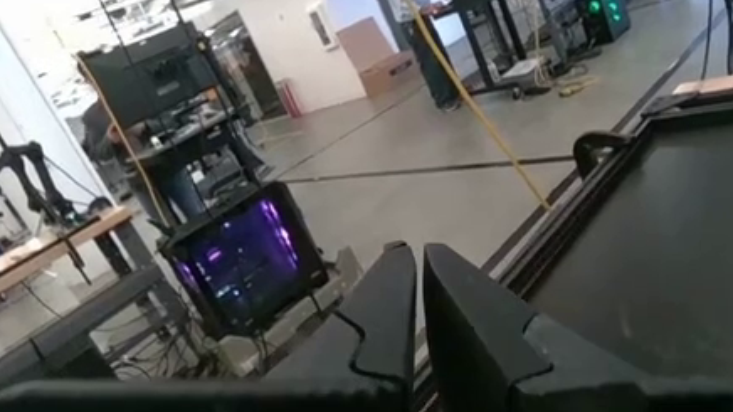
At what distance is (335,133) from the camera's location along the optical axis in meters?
5.602

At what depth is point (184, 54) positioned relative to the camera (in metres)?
2.619

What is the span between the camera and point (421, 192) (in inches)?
133.33

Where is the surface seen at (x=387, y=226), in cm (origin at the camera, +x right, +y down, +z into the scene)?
(12.0, 11.1, 313.1)

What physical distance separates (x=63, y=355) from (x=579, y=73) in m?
3.958

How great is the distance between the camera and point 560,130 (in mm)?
3343

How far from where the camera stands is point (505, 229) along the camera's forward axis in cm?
250.7

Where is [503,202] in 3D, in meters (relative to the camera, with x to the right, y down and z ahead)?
(0.696, -0.020, 2.764)

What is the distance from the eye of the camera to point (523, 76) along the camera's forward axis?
14.478 feet

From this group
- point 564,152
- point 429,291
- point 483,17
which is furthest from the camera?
point 483,17

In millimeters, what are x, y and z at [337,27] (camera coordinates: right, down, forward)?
(-334, -2024, 6071)

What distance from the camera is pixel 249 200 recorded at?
2.276m

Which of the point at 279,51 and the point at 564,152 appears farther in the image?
the point at 279,51

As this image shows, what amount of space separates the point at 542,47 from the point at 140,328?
3959mm

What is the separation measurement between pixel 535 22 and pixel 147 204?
140.30 inches

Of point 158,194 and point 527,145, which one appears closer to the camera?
point 158,194

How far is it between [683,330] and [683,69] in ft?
11.949

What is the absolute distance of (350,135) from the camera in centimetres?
547.1

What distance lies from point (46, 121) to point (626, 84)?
415.3 cm

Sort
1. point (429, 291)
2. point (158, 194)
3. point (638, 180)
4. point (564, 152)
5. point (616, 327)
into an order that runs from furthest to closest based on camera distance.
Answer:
1. point (564, 152)
2. point (158, 194)
3. point (638, 180)
4. point (616, 327)
5. point (429, 291)

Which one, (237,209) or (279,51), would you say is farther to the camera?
(279,51)

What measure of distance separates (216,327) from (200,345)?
24.7 cm

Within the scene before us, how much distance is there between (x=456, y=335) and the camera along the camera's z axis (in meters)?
0.081
